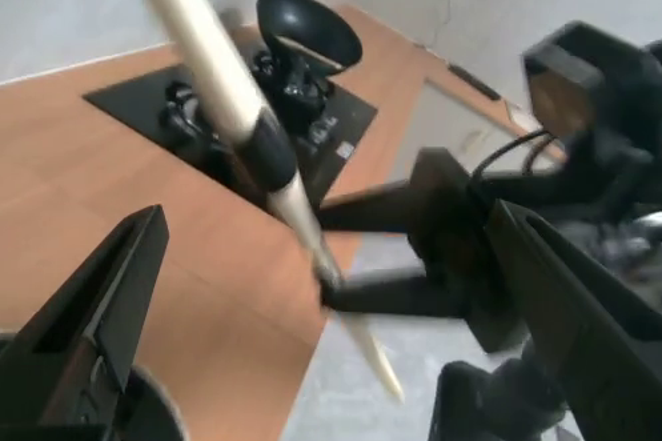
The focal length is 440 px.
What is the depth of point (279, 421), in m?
0.42
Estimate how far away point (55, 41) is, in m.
0.67
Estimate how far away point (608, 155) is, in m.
0.20
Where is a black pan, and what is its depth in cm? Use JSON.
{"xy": [296, 20], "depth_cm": 97.6}
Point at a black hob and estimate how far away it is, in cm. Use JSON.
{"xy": [152, 103], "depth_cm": 75.5}
